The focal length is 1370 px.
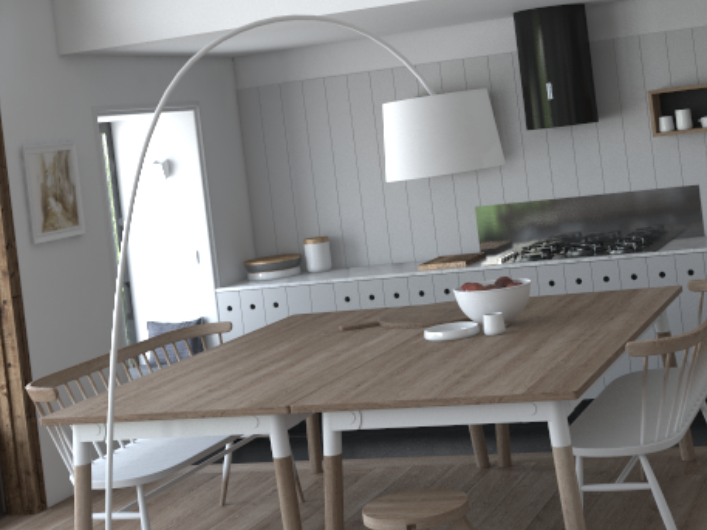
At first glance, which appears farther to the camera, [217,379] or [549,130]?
[549,130]

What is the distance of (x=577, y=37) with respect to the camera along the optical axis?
7.51 meters

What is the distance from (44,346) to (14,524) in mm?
825

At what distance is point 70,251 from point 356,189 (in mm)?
2127

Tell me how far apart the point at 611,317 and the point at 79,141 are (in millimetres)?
3115

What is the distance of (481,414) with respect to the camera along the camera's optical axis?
425 cm

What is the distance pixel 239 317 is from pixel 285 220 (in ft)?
2.54

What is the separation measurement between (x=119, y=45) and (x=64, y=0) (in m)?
0.39

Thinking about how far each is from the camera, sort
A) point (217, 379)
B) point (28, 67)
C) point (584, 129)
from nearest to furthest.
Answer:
point (217, 379)
point (28, 67)
point (584, 129)

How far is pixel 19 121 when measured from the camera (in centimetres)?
663

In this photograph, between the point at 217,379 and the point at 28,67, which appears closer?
the point at 217,379

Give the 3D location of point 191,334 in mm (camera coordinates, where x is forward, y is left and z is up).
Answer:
(6209, 717, -302)

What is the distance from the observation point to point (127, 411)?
4.68 meters

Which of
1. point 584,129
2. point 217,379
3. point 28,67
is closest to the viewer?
point 217,379

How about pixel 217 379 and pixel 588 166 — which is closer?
pixel 217 379

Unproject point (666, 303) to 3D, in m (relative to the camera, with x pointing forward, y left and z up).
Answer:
(5.51, -1.27, -0.16)

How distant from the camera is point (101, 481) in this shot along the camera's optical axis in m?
5.03

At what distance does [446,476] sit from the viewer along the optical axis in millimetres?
6239

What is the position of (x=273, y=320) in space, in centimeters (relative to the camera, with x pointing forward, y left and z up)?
(818, 47, -32)

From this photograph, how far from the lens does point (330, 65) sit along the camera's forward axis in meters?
8.46

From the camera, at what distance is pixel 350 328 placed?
5877 millimetres

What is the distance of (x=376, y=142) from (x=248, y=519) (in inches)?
121

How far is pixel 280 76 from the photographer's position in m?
8.59
